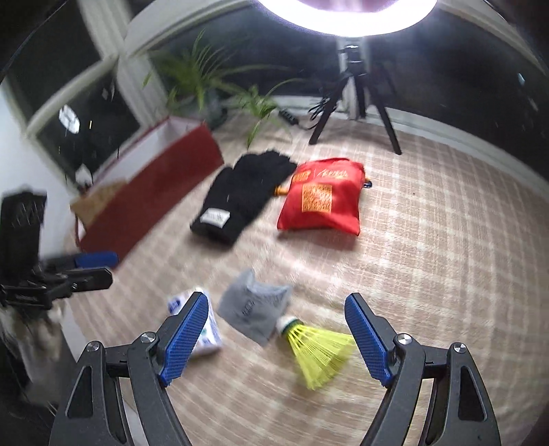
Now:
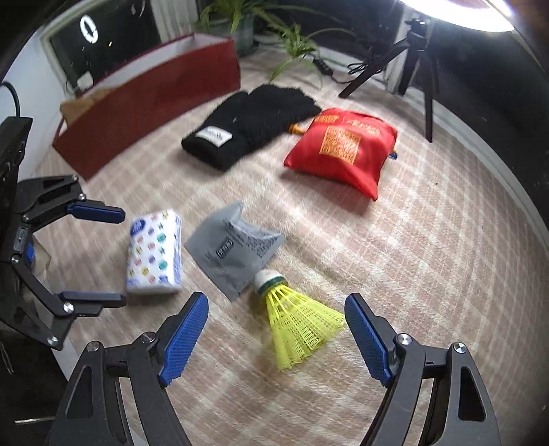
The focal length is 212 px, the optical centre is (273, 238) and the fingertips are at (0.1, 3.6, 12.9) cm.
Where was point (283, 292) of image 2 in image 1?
[299, 330]
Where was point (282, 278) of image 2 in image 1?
[297, 319]
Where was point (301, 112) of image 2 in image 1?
[280, 174]
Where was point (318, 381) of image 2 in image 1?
[348, 392]
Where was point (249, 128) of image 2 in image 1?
[242, 202]
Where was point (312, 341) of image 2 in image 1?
[329, 361]
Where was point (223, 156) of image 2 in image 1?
[228, 233]
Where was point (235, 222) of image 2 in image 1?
[251, 285]
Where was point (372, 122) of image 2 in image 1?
[339, 166]
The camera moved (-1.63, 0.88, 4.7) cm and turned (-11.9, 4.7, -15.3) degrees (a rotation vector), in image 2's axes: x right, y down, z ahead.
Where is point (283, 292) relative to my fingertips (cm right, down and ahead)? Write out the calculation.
In image 1: (299, 330)
Lens distortion: small
Corrected for the turn = (299, 330) rotated by (11.9, -4.7, 15.3) degrees = (263, 283)
Shift in x = 263 - 283 = -20 px
Pixels from centre = 263 - 273 = -10 px
Depth = (focal length × move right - pixels from centre × move ahead) / shift = (212 × (-1.63) - (-10) × 4.7) / (-20) = (-345.56 - (-47)) / (-20) = -298.56 / (-20) = 14.9 cm
Right of the camera = (x - centre x) × depth / focal length = (283 - 273) × 14.9 / 212 = 0.7 cm
Down from the camera = (y - centre y) × depth / focal length = (292 - 238) × 14.9 / 212 = 3.8 cm
From the fingertips = (right, down, depth) - fingertips = (0.7, 3.8, 14.9) - (0.1, 3.6, 12.9) = (0.6, 0.2, 2.0) cm
Would the fingertips close on that exact spot? no
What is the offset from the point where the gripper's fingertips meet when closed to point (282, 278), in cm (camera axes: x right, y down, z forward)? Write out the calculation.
In image 1: (297, 319)
Lens distortion: small
Corrected for the turn = (297, 319) rotated by (11.9, -4.7, 15.3) degrees = (264, 273)
Shift in x = 264 - 282 = -18 px
Pixels from centre = 264 - 273 = -9 px
Depth = (focal length × move right - pixels from centre × move ahead) / shift = (212 × (-1.63) - (-9) × 4.7) / (-18) = (-345.56 - (-42.3)) / (-18) = -303.26 / (-18) = 16.8 cm
Right of the camera = (x - centre x) × depth / focal length = (282 - 273) × 16.8 / 212 = 0.7 cm
Down from the camera = (y - centre y) × depth / focal length = (278 - 238) × 16.8 / 212 = 3.2 cm
From the fingertips = (right, down, depth) - fingertips = (0.7, 3.2, 16.8) - (0.1, 3.6, 12.9) = (0.6, -0.4, 3.9) cm
Would the fingertips close on that exact spot? no
